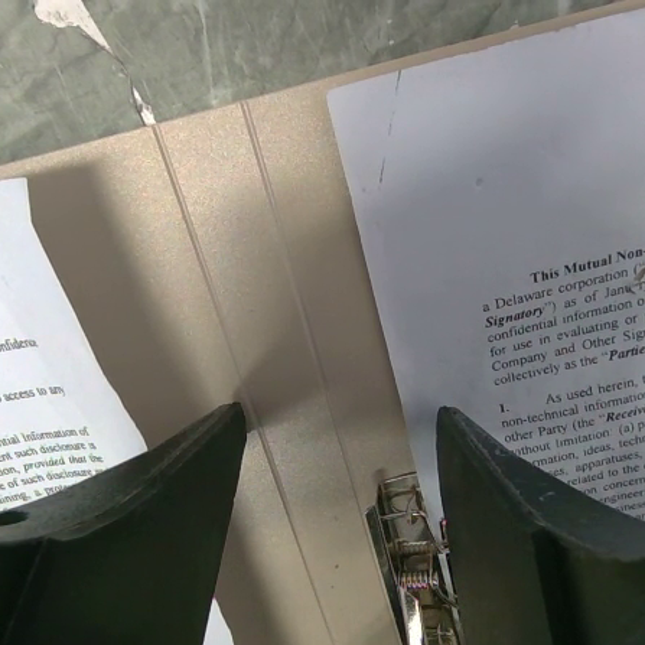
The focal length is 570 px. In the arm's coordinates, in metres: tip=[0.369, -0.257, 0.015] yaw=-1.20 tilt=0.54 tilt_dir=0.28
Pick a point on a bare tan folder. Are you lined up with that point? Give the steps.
Bare tan folder: pixel (198, 234)
Spot straight below the gripper: (336, 414)
Error right in the image ≈ -0.032 m
Error up in the image ≈ 0.047 m
Image right, in the arm's axes = (cos(yaw), sin(yaw)) = (cos(-1.20), sin(-1.20)) = (0.362, -0.932)
Image up, in the arm's axes = (-sin(yaw), cos(yaw)) = (0.932, 0.362)
Move = error right * image right + error up * image up = -0.032 * (0.362, -0.932) + 0.047 * (0.932, 0.362) = (0.032, 0.047) m
Goal = tip + move = (0.369, -0.257) + (0.032, 0.047) = (0.401, -0.210) m
Length of the move = sqrt(0.032^2 + 0.047^2) = 0.057 m
Lined up (within 0.02 m)? 0.057 >= 0.02, so no
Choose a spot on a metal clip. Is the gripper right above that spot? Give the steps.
Metal clip: pixel (413, 556)
Spot straight below the gripper: (336, 414)
Error right in the image ≈ 0.022 m
Error up in the image ≈ -0.048 m
Image right, in the arm's axes = (cos(yaw), sin(yaw)) = (cos(-1.20), sin(-1.20)) = (0.362, -0.932)
Image up, in the arm's axes = (-sin(yaw), cos(yaw)) = (0.932, 0.362)
Move = error right * image right + error up * image up = 0.022 * (0.362, -0.932) + (-0.048) * (0.932, 0.362) = (-0.037, -0.038) m
Goal = tip + move = (0.369, -0.257) + (-0.037, -0.038) = (0.332, -0.295) m
Length of the move = sqrt((-0.037)^2 + (-0.038)^2) = 0.053 m
Lined up (within 0.02 m)? 0.053 >= 0.02, so no
